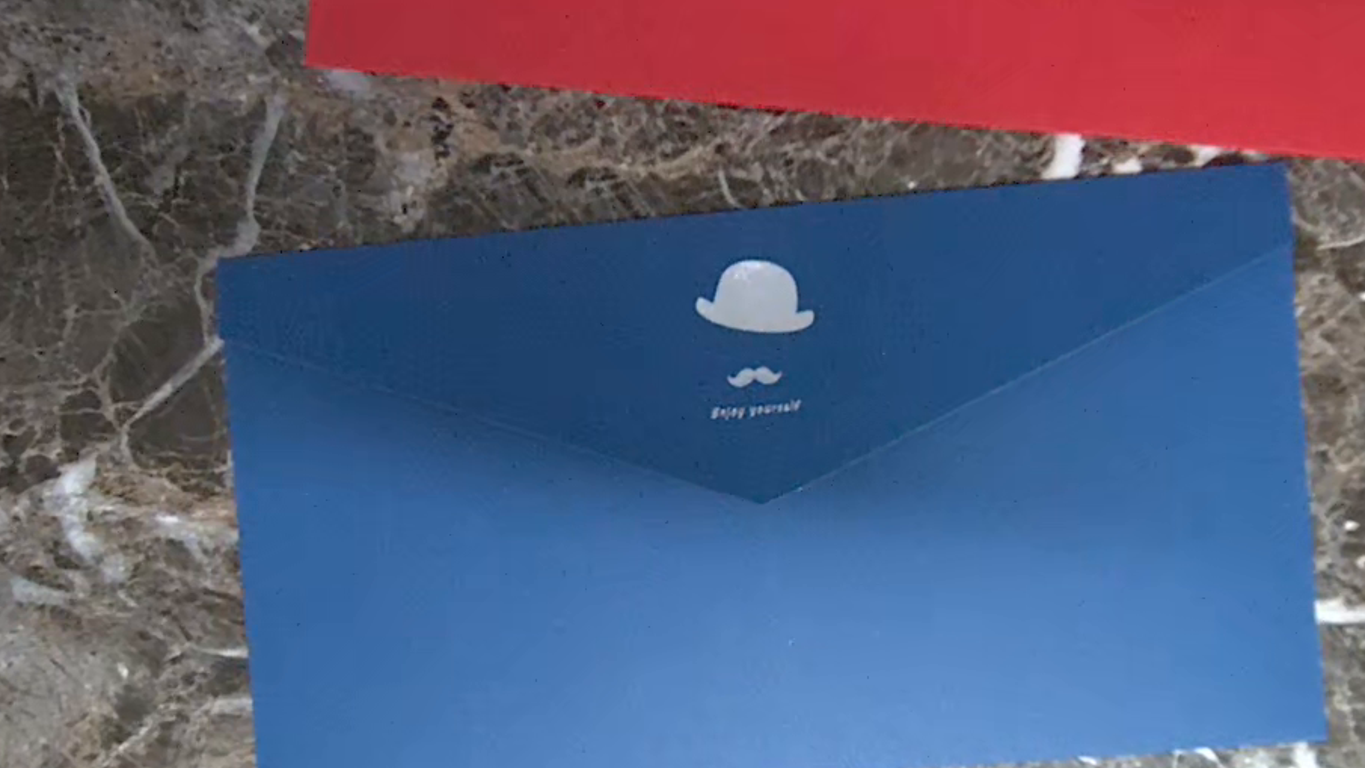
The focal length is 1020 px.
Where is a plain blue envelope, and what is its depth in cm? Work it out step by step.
Location: (825, 489)
Edges: (241, 536), (1304, 451)
Size in pixels = √((1304 - 241)² + (536 - 451)²) = 1066 px
True size ≈ 21.9 cm
Depth = focal length · true size / size in pixels = 1020 · 21.9 / 1066 = 21.0 cm
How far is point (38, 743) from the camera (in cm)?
21.7
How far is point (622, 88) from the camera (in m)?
0.210
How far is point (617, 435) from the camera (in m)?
0.207
